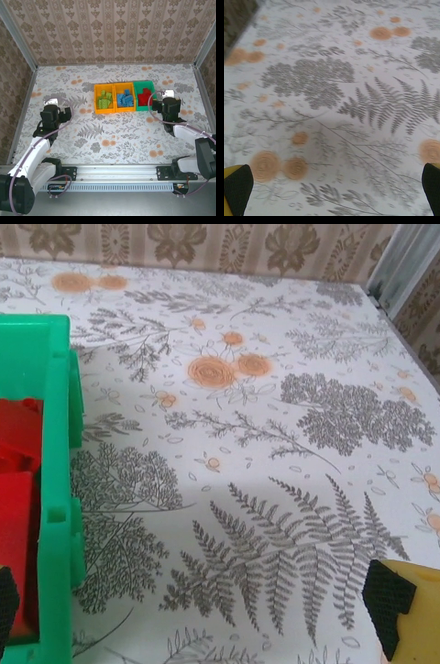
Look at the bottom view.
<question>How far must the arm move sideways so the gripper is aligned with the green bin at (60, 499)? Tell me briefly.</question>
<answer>Looks like 1.9 inches to the left.</answer>
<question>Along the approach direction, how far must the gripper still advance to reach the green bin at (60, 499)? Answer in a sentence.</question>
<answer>The green bin at (60, 499) is 1.7 inches ahead.</answer>
